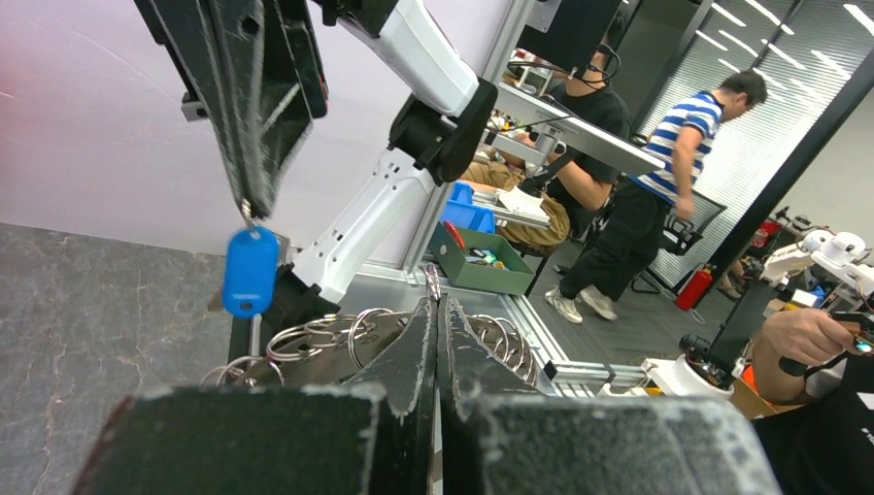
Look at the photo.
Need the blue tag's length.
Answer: 0.043 metres.
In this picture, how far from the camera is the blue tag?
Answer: 0.198 metres.
